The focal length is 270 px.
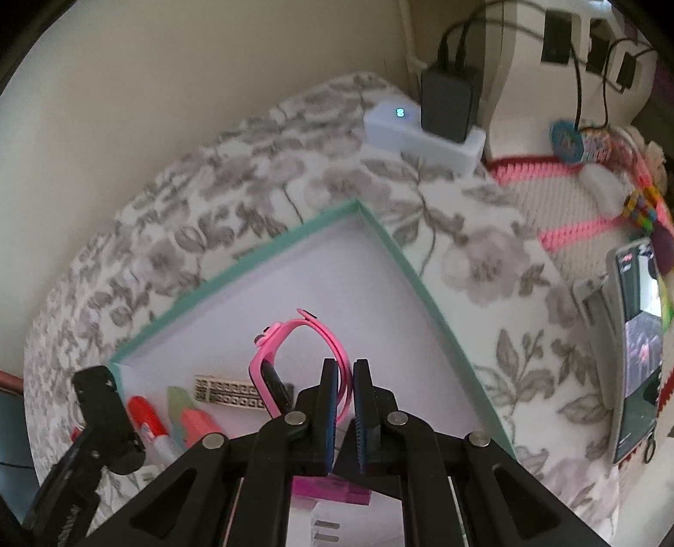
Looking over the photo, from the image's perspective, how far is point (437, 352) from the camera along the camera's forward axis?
159 millimetres

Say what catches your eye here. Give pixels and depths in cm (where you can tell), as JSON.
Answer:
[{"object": "phone", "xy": [635, 346]}, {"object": "pink-and-white knitted mat", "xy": [566, 195]}, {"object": "pink wristband watch", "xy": [294, 364], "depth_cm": 17.7}, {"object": "black adapter", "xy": [449, 100], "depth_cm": 15.9}]

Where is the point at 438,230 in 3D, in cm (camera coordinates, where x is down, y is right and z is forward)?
(-3.5, 7.9, 19.7)

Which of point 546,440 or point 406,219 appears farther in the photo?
point 406,219

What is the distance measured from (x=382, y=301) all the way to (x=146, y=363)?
0.237 meters

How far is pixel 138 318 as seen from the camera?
0.776 ft

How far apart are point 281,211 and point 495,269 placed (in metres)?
0.189

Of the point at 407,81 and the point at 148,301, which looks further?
the point at 407,81

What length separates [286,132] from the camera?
29.6cm

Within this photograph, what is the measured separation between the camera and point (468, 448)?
0.055 metres

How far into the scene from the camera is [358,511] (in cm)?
12.4

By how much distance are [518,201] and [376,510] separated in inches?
11.13

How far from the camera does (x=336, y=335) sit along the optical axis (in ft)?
0.588

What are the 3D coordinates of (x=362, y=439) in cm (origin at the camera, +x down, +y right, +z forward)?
(4.8, 0.7, 6.5)

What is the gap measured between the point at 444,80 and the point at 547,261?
6.33 inches

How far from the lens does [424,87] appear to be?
0.161m

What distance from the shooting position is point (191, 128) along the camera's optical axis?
0.338 metres

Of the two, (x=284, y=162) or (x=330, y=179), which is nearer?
(x=330, y=179)
